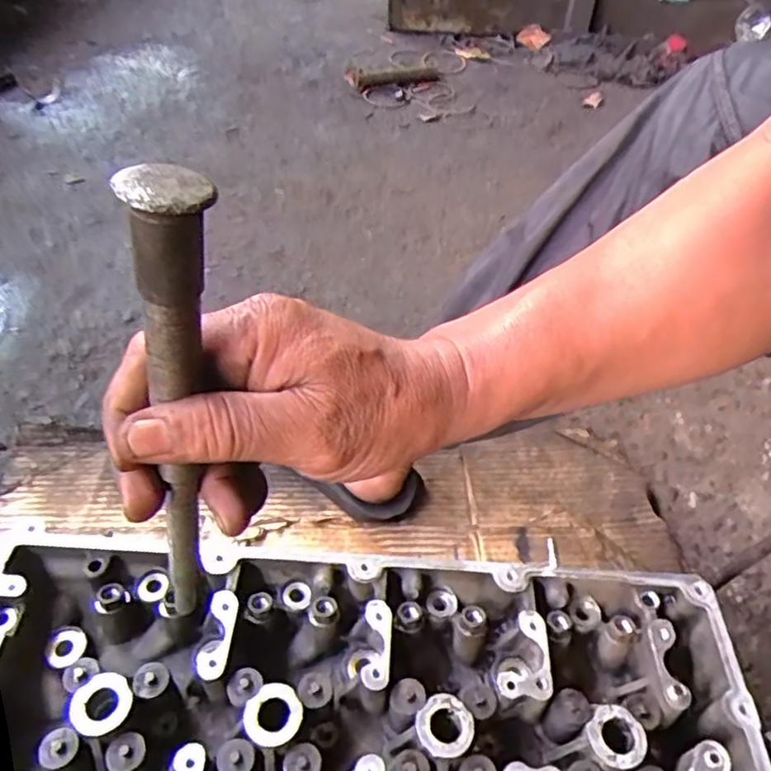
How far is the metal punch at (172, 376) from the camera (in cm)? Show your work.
Edges: (127, 167), (195, 607)
True size ≈ 16.4 cm
Size in the image = √((195 - 127)² + (607 - 167)²) = 445 px
Focal length ≈ 650 px
Depth = focal length · true size / size in the image = 650 · 16.4 / 445 = 24.0 cm
